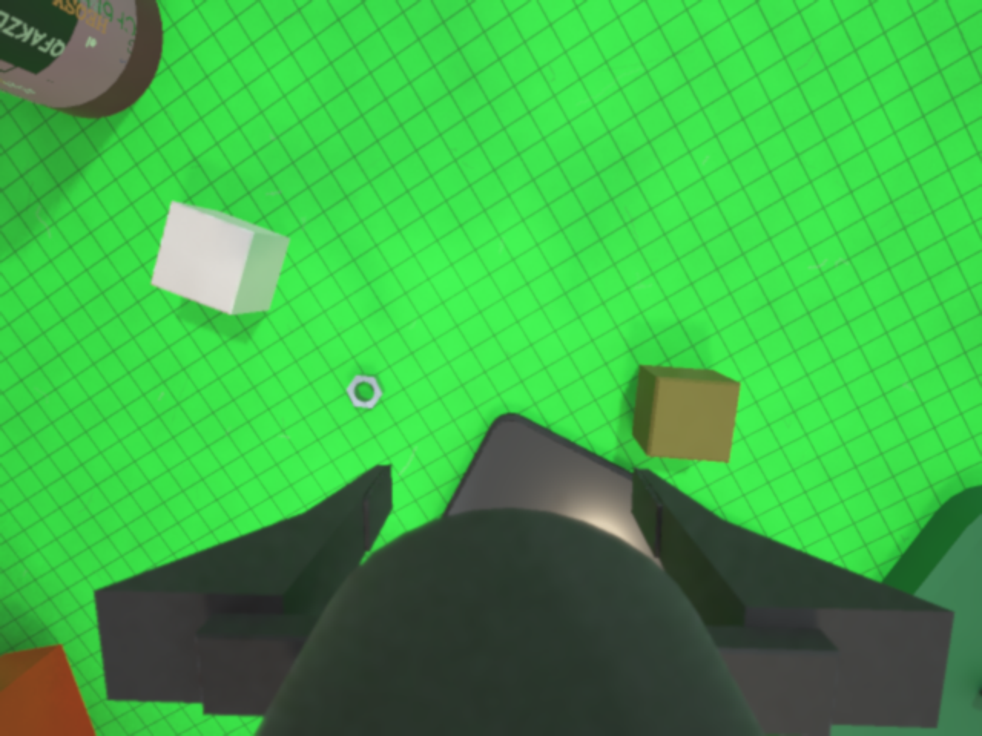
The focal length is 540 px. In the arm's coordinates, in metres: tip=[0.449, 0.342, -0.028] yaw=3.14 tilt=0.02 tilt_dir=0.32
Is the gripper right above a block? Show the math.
Block: pixel (685, 413)
Where the gripper would land: (514, 427)
Offset right in the image ~ 0.061 m
Offset up in the image ~ 0.012 m
Image right, in the arm's axes = (cos(yaw), sin(yaw)) = (cos(3.14), sin(3.14)) = (-1.000, 0.002)
Image up, in the arm's axes = (-sin(yaw), cos(yaw)) = (-0.002, -1.000)
Move = offset right * image right + offset up * image up = 0.061 * (-1.000, 0.002) + 0.012 * (-0.002, -1.000) = (-0.061, -0.012) m
Goal = tip + move = (0.449, 0.342) + (-0.061, -0.012) = (0.388, 0.330) m
Length of the move = sqrt((-0.061)**2 + (-0.012)**2) = 0.062 m
Lined up (within 0.02 m)? 0.062 >= 0.02, so no
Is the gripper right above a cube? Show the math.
Cube: pixel (218, 259)
Where the gripper would land: (514, 427)
Offset right in the image ~ -0.105 m
Offset up in the image ~ 0.066 m
Image right, in the arm's axes = (cos(yaw), sin(yaw)) = (cos(3.14), sin(3.14)) = (-1.000, 0.002)
Image up, in the arm's axes = (-sin(yaw), cos(yaw)) = (-0.002, -1.000)
Move = offset right * image right + offset up * image up = -0.105 * (-1.000, 0.002) + 0.066 * (-0.002, -1.000) = (0.105, -0.066) m
Goal = tip + move = (0.449, 0.342) + (0.105, -0.066) = (0.554, 0.276) m
Length of the move = sqrt(0.105**2 + (-0.066)**2) = 0.124 m
Lined up (within 0.02 m)? 0.124 >= 0.02, so no
